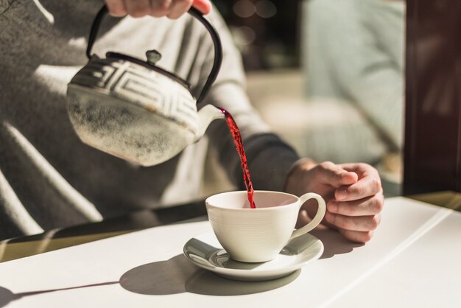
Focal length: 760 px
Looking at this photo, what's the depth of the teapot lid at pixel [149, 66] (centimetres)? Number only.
81.8
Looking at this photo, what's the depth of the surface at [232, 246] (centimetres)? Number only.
80.6
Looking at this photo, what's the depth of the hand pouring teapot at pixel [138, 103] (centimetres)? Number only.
79.6
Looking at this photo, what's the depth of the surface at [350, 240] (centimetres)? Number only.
91.4
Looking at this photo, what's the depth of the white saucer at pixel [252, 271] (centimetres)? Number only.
76.6
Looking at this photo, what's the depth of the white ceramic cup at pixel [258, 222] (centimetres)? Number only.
77.9
